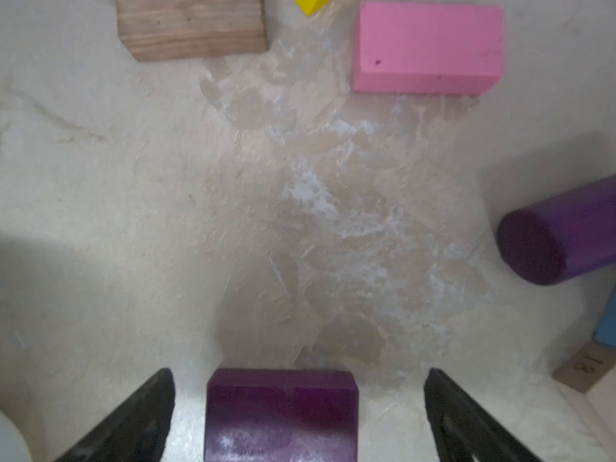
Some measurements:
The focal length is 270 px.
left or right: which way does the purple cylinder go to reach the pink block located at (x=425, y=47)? left
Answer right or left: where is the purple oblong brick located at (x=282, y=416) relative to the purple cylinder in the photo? left
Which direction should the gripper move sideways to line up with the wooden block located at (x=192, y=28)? left
